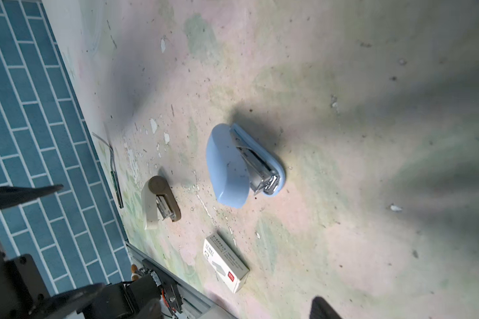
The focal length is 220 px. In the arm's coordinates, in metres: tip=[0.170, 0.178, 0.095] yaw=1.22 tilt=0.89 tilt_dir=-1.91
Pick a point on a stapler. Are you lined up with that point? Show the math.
Stapler: pixel (158, 199)
Going straight down, the gripper lands at: (330, 228)
Error right in the picture ≈ -0.225 m
Error up in the picture ≈ -0.074 m, ignoring height (the point only appears above the landing spot because of the viewpoint)
Picture right, in the arm's axes = (cos(yaw), sin(yaw)) = (cos(1.22), sin(1.22)) = (0.344, 0.939)
Picture up, in the arm's axes = (-sin(yaw), cos(yaw)) = (-0.939, 0.344)
Move = error right · picture right + error up · picture up = -0.225 · (0.344, 0.939) + (-0.074) · (-0.939, 0.344) = (-0.008, -0.237) m
Target = tip + move = (0.170, 0.178) + (-0.008, -0.237) = (0.162, -0.059) m
Distance to move = √((-0.008)² + (-0.237)²) = 0.237 m
Lined up (within 0.02 m)? 0.237 ≥ 0.02, so no
